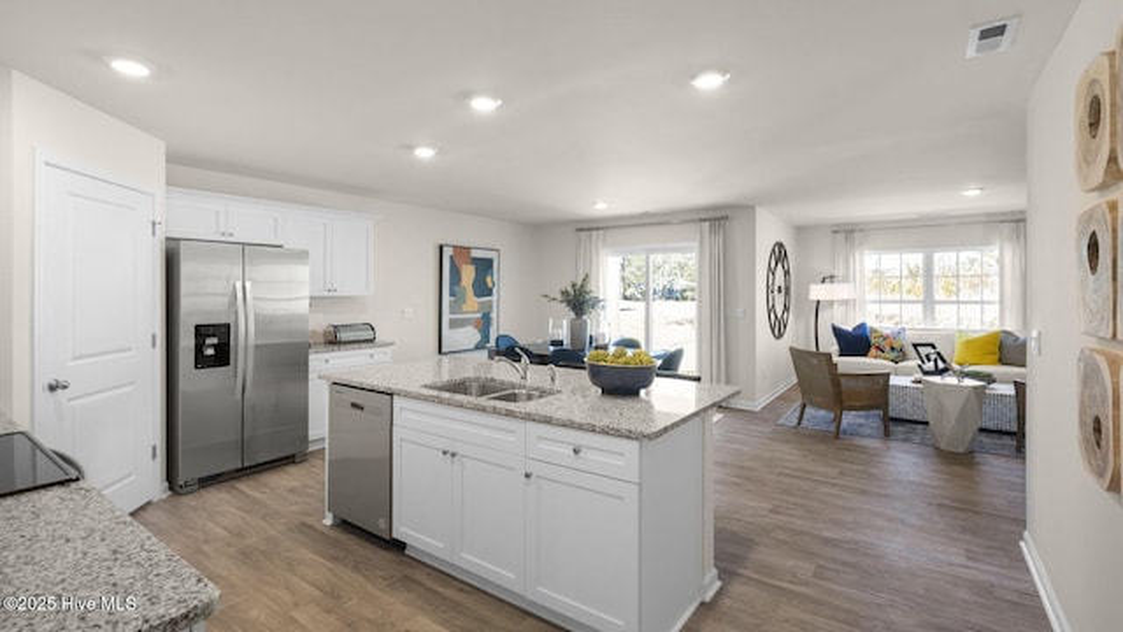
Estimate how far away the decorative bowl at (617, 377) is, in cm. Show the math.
Endpoints: (587, 374), (655, 377)
True span: about 31.7 cm
Apparent span = sqrt((655 - 587)^2 + (377 - 374)^2) = 68 px
Focal length: about 530 px
Distance = focal length * true span / apparent span = 530 * 31.7 / 68 = 247.1 cm
